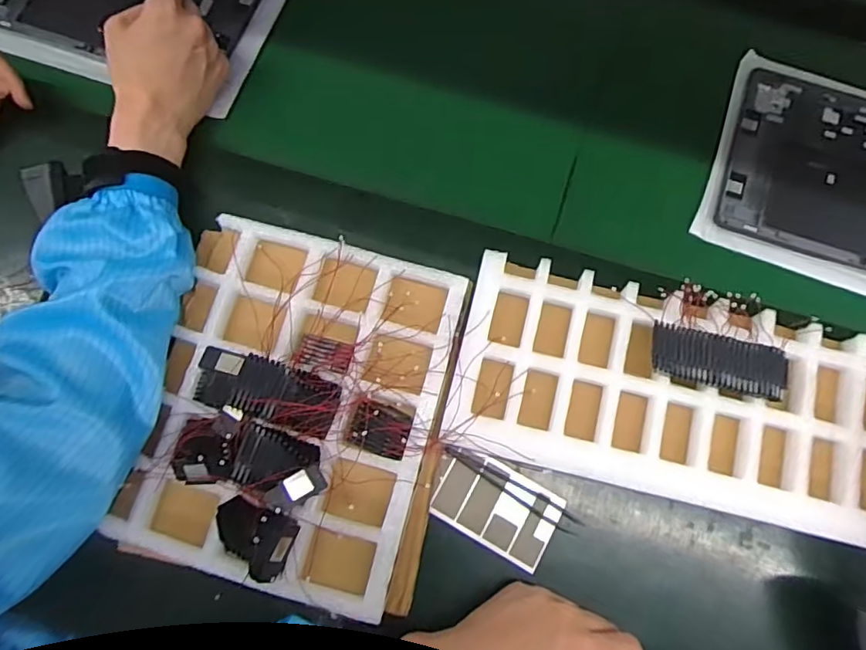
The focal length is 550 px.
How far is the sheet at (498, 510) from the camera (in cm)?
41.6
